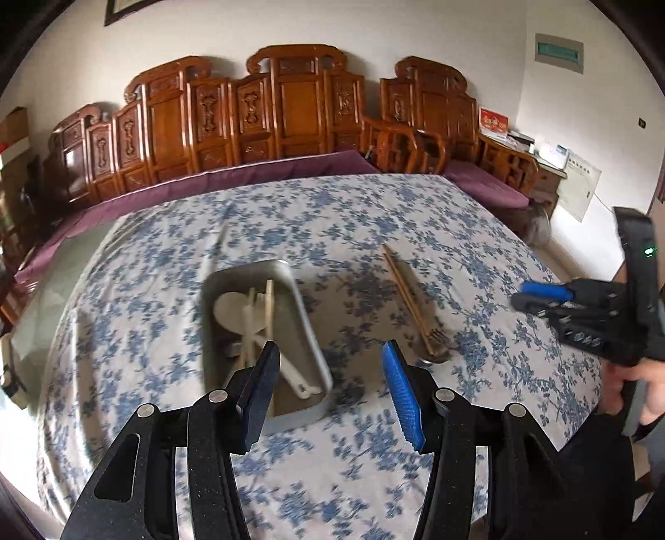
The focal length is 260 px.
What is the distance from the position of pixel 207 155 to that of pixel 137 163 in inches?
16.76

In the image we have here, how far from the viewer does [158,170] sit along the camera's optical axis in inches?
40.50

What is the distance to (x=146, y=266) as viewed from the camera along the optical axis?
40.9 centimetres

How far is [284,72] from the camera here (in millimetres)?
943

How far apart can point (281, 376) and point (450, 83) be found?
69.09 inches

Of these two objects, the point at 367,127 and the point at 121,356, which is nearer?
the point at 121,356

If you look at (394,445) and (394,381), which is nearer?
(394,381)

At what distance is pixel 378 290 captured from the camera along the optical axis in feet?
1.242

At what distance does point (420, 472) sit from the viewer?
0.195 meters

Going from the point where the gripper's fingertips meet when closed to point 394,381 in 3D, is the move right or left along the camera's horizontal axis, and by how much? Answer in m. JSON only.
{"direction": "right", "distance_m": 0.027}

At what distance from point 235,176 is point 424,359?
3.481 ft

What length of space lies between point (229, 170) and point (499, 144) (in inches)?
60.35

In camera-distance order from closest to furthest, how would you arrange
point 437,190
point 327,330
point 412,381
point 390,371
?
point 412,381 < point 390,371 < point 327,330 < point 437,190

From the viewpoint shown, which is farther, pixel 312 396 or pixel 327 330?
pixel 327 330

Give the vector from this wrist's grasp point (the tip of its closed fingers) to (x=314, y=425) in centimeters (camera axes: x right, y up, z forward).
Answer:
(-1.9, -11.3, 10.6)

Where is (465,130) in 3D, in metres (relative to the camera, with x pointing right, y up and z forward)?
(0.860, 0.986, 1.271)

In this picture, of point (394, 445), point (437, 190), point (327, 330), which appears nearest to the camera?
point (394, 445)

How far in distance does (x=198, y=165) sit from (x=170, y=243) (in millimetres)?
887

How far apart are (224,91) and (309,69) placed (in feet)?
1.458

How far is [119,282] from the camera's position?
1.223ft

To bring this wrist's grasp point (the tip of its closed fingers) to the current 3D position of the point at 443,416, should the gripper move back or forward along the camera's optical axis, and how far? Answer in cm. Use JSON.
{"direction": "back", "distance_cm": 6.0}

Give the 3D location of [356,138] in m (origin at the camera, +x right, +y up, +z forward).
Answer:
(0.130, 0.770, 1.211)

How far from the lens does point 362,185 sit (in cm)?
65.9

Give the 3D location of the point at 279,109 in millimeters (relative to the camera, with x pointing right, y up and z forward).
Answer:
(-265, 870, 1046)

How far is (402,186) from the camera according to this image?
0.672 m

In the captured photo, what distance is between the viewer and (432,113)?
119.7cm

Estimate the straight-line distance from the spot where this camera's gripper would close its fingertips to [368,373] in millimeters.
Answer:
173
